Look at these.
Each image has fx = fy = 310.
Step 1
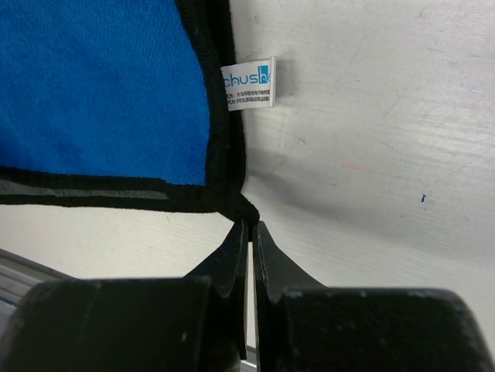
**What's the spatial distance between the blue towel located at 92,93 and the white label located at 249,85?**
9.0cm

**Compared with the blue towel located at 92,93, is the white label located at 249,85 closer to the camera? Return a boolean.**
true

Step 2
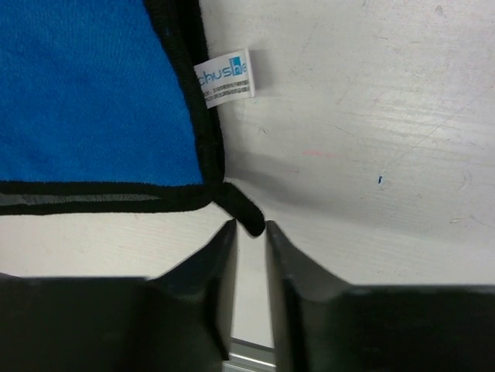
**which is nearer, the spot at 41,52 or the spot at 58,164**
the spot at 41,52

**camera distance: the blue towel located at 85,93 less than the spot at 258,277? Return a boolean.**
true

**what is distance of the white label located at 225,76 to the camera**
13.8cm

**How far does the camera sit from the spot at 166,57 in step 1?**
14.0cm

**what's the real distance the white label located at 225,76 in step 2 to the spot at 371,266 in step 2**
13.3cm

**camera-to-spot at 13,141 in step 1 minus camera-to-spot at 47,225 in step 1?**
-5.7cm

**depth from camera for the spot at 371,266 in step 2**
17.8cm

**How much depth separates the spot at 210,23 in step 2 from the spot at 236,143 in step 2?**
2.7cm

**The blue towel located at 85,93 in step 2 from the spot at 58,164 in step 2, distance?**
5.5cm

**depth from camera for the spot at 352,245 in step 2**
17.4cm

